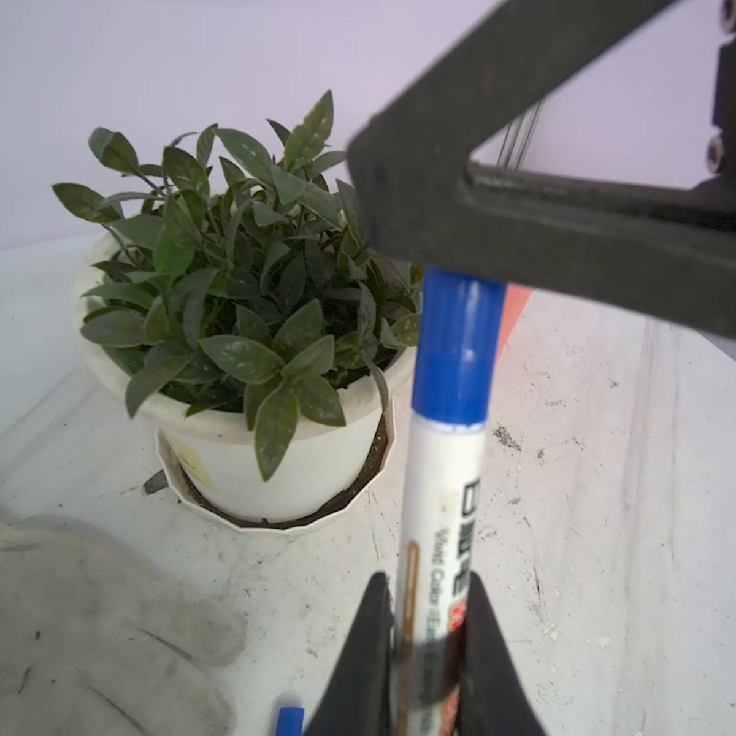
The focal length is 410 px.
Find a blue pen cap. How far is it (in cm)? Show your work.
Position in the image: (438, 387)
Edges: (419, 342), (495, 354)
Size in pixels = √((495 - 419)² + (354 - 342)²) = 77 px
Real size ≈ 1.1 cm
Distance from the camera = focal length × real size / size in pixels = 410 × 1.1 / 77 = 5.9 cm
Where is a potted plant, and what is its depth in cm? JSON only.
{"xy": [295, 381], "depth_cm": 14.0}
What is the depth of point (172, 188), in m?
0.168
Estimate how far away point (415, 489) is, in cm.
6.2
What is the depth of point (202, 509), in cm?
25.7
